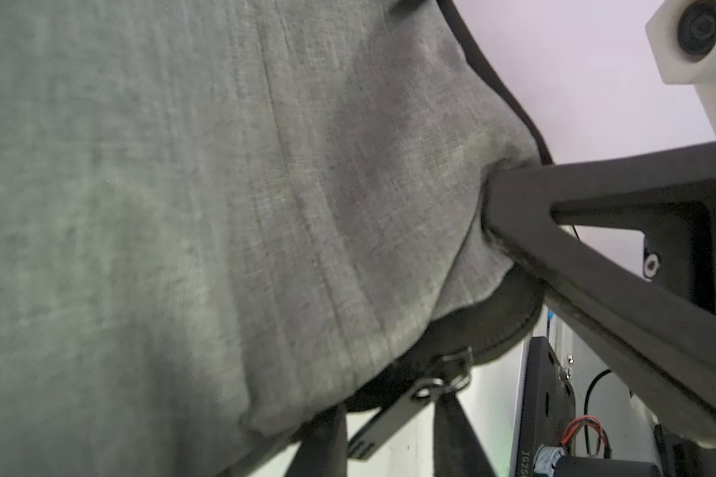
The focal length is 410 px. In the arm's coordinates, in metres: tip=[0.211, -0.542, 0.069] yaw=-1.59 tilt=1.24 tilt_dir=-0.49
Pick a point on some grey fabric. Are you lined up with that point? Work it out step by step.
Grey fabric: at (161, 150)
Spot straight below the gripper: (399, 413)
Offset right in the picture ≈ -0.065 m
Offset up in the picture ≈ 0.035 m
Picture right, in the arm's axes = (cos(yaw), sin(yaw)) = (cos(-1.59), sin(-1.59)) = (-0.019, -1.000)
Picture up, in the arm's axes = (-sin(yaw), cos(yaw)) = (1.000, -0.019)
Move = offset right * picture right + offset up * picture up = -0.065 * (-0.019, -1.000) + 0.035 * (1.000, -0.019) = (0.036, 0.064) m
New position = tip + move = (0.211, -0.542) + (0.036, 0.064) = (0.247, -0.478) m
Length of the move = sqrt(0.036^2 + 0.064^2) = 0.073 m
Lined up (within 0.02 m)? 0.073 >= 0.02, so no
